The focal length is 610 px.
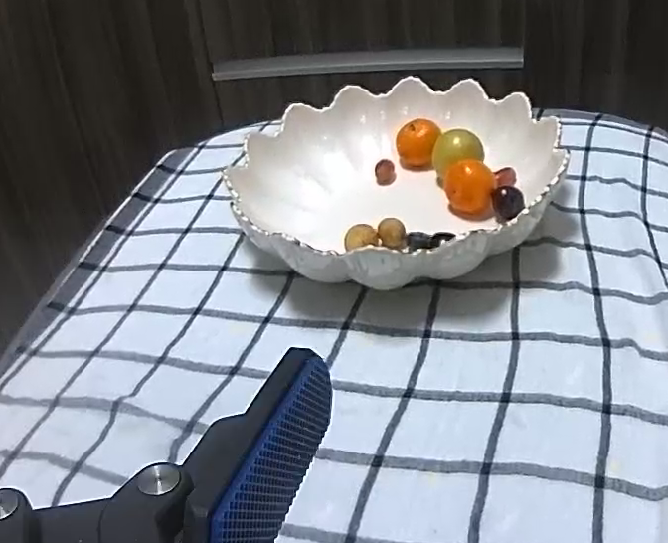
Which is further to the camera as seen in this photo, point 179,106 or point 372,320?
point 179,106

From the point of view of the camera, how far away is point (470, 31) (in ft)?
3.15

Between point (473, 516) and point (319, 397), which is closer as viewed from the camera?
point (319, 397)

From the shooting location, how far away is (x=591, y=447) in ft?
1.03

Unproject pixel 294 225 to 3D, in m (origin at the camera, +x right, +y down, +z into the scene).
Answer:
(-0.034, -0.039, 0.534)

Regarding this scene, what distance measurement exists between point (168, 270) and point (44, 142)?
0.86 meters

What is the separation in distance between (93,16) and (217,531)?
1.26m

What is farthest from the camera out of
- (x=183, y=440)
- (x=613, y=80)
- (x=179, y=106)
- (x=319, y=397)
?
(x=179, y=106)

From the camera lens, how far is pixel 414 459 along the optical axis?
33.8cm

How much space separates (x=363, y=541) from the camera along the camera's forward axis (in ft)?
0.99

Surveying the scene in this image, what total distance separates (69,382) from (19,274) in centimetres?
84.7

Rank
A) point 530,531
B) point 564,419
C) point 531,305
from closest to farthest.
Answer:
point 530,531
point 564,419
point 531,305

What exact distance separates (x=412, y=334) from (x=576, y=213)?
0.615 feet

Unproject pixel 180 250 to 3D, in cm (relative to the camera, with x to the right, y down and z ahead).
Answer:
(-14.1, -1.6, 54.7)

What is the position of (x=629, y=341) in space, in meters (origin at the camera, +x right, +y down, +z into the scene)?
(0.187, 0.049, 0.361)

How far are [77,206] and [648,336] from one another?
126.2cm

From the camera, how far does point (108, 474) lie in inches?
14.29

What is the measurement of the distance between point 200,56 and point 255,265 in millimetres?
743

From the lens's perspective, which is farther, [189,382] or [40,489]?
[189,382]

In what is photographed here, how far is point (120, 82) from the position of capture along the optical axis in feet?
3.91

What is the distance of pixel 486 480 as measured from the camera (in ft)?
1.03

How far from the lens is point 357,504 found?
1.054 feet

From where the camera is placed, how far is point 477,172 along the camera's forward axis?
48.5cm
